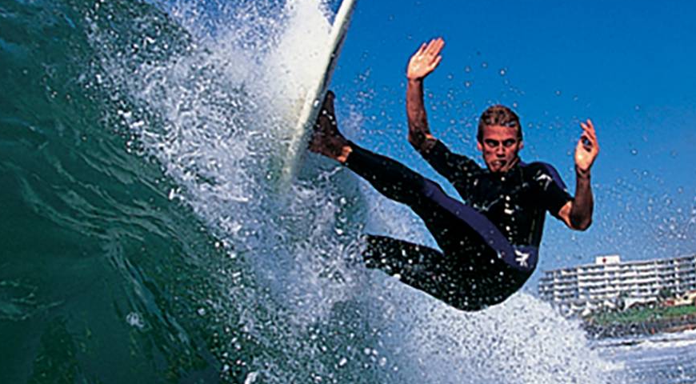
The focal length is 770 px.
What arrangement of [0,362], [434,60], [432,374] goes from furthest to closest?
[432,374]
[434,60]
[0,362]

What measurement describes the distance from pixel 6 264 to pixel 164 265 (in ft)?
4.56

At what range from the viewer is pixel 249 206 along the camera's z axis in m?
5.56

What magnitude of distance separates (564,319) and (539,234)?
5533mm

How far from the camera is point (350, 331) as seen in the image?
628cm

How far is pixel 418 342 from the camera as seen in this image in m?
7.37

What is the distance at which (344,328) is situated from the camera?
6.17 metres

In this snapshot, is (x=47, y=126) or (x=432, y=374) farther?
(x=432, y=374)

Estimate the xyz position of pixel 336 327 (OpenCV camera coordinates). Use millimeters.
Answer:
(-75, 1066, 6018)

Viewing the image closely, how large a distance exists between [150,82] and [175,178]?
30.2 inches

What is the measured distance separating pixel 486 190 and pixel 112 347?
2347mm

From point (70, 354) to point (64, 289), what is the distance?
45 centimetres

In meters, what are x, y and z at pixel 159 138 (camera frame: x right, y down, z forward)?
(-1.37, -0.38, 5.93)

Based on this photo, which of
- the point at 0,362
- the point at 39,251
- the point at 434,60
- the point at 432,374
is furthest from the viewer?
the point at 432,374

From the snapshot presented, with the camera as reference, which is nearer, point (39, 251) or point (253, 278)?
point (39, 251)

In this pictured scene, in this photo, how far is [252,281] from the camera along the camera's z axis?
5.45m

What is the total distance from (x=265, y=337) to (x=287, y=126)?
1.42 metres

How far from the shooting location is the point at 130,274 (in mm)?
4769

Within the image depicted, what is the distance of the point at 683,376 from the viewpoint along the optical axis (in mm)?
18936

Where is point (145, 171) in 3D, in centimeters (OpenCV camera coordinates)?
(-142, -13, 570)

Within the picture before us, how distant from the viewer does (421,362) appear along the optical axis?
7.24 m

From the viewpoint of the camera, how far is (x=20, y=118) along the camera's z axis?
499cm

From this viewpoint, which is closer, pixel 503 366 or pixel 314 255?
pixel 314 255
